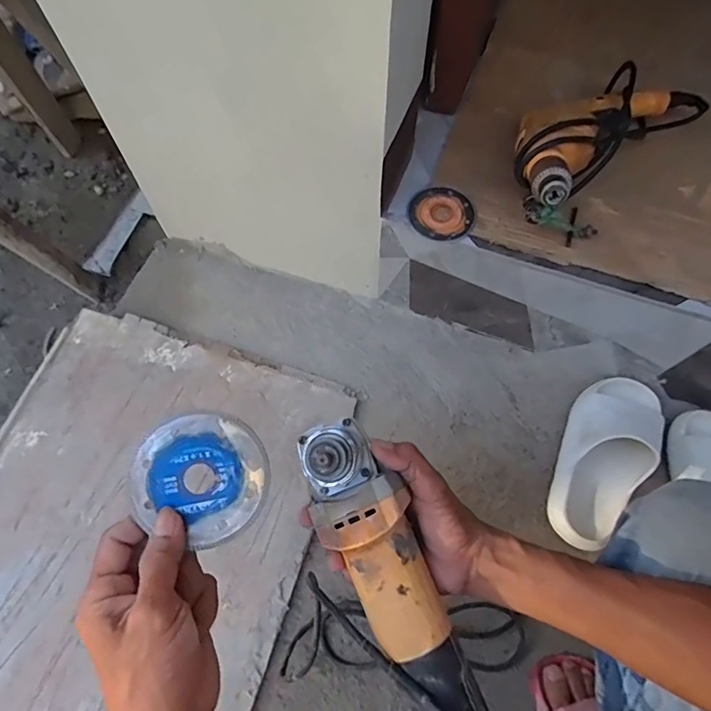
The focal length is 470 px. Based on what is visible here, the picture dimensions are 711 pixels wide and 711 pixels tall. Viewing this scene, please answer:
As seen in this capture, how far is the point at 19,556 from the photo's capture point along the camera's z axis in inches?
25.06

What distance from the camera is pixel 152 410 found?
0.703 m

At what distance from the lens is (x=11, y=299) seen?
1.032m

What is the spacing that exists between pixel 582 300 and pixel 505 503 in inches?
11.71

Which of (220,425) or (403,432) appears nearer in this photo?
(220,425)

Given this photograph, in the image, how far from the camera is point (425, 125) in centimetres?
66.6

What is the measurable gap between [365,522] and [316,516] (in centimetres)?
3.6

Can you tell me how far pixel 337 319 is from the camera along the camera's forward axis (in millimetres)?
784

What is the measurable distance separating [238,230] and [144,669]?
635 mm

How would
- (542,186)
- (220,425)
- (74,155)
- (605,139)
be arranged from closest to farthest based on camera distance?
(220,425) < (542,186) < (605,139) < (74,155)

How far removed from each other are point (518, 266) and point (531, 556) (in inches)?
14.18

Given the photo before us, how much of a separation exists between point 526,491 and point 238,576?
410mm

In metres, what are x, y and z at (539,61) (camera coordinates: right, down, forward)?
(0.280, -0.448, 0.722)

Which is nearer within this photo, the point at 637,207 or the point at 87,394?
the point at 637,207

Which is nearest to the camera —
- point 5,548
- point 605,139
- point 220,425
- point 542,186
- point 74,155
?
point 220,425

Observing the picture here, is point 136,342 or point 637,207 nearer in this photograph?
point 637,207

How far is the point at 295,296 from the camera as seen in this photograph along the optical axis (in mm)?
798

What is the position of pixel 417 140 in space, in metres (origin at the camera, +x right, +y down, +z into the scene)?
(0.086, -0.300, 0.660)

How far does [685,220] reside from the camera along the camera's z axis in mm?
597

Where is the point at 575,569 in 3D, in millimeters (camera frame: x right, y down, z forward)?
(158, 154, 341)

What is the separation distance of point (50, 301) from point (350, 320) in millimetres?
685

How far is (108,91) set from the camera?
59.7 centimetres

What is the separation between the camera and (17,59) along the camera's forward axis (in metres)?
0.830
